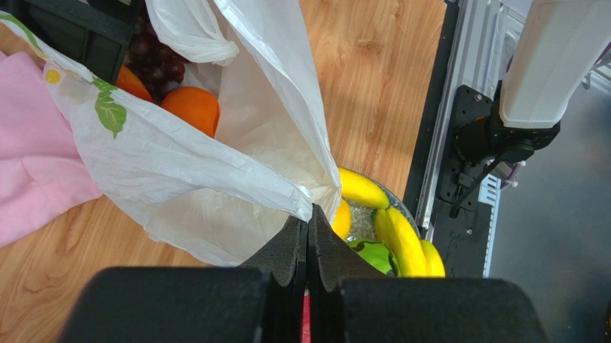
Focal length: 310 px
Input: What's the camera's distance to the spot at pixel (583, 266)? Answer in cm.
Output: 52.4
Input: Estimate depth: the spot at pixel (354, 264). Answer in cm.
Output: 8.0
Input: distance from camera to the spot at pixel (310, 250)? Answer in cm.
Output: 9.1
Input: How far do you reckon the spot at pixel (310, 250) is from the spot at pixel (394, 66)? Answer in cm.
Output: 44.8
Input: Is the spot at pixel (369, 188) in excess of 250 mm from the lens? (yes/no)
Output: yes
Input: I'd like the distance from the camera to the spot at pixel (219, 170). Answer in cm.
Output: 12.8
